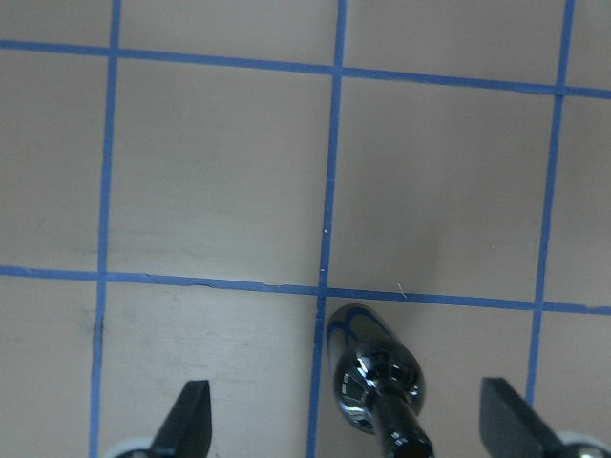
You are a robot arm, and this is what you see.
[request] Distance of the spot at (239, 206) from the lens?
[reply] 48.7 cm
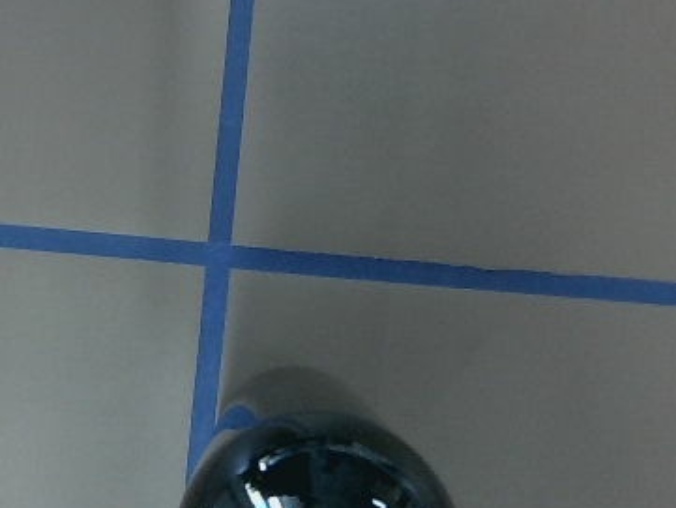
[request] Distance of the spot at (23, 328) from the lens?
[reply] 35.0 cm
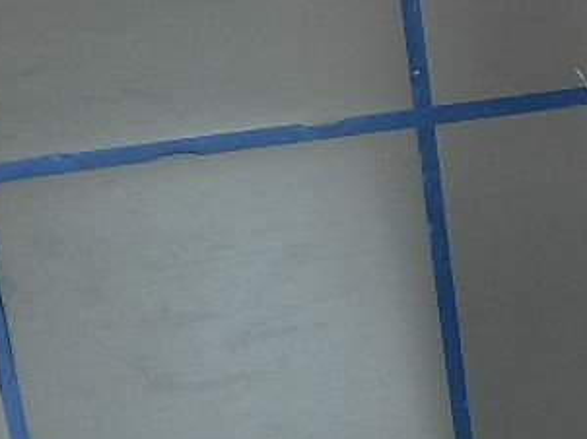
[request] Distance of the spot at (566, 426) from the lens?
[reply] 49.1 cm
